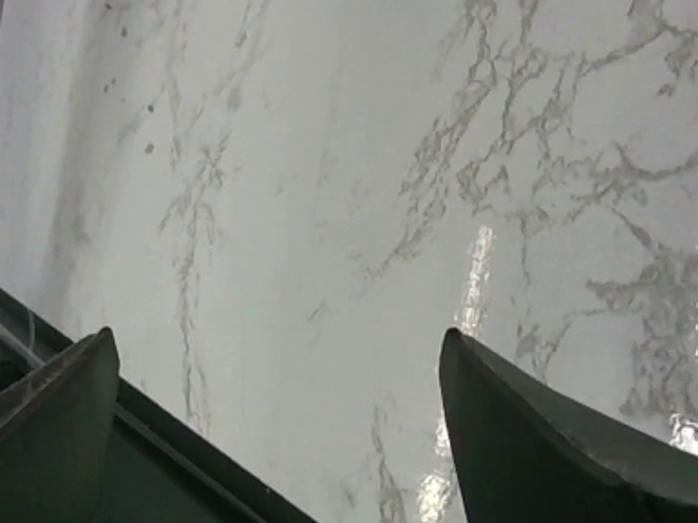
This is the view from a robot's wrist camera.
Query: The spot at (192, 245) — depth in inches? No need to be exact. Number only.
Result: 15
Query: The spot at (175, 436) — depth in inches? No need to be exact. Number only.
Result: 15
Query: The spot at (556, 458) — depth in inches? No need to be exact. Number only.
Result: 4
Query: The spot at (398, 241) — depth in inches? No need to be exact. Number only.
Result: 10
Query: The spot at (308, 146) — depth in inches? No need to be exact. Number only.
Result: 12
